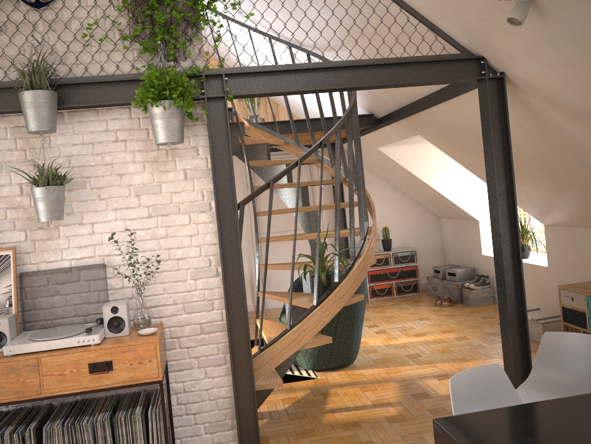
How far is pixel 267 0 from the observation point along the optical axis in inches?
199

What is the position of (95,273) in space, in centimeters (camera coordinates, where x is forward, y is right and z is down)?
(347, -125, 32)

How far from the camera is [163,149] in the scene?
11.6 ft

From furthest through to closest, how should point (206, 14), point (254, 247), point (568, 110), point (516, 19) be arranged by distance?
point (254, 247)
point (568, 110)
point (206, 14)
point (516, 19)

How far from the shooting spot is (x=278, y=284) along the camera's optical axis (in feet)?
27.8

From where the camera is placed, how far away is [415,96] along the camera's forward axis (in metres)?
5.06

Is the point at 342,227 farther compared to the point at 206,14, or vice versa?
the point at 342,227

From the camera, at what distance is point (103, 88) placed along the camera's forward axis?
3.41 metres

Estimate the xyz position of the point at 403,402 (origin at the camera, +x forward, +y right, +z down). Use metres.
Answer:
(4.40, 0.84, 1.40)

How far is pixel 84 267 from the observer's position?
3.46 m

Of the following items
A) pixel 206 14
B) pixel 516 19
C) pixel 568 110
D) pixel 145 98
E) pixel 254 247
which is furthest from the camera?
pixel 254 247

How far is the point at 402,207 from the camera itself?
28.8 feet

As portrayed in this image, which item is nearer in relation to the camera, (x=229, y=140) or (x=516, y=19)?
(x=516, y=19)

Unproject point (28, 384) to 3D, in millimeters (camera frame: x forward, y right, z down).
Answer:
(3003, -1436, 873)

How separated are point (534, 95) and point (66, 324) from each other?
3436 millimetres

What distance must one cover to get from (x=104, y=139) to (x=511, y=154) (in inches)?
107

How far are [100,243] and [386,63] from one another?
2186 millimetres

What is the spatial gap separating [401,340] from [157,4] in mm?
4277

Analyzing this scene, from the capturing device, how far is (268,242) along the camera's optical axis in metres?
3.83

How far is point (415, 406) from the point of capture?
4298 millimetres

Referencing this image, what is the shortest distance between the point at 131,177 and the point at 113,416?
56.2 inches

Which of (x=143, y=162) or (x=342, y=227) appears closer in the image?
(x=143, y=162)

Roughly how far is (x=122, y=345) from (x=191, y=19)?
2.02 m
